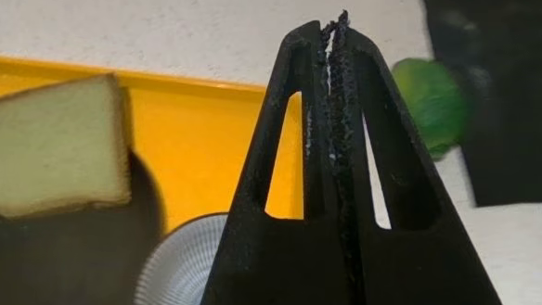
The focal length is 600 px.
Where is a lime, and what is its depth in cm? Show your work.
Pixel: (438, 105)
Opposite edges: (416, 58), (453, 146)
Apparent size = sqrt((453 - 416)^2 + (146 - 58)^2) = 95 px
True size: about 7.8 cm
Distance = focal length * true size / apparent size = 600 * 7.8 / 95 = 49.3 cm
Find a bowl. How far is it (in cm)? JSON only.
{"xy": [176, 286], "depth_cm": 41.5}
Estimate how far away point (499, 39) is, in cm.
58.6
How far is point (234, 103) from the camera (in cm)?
53.2
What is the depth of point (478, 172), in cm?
50.7
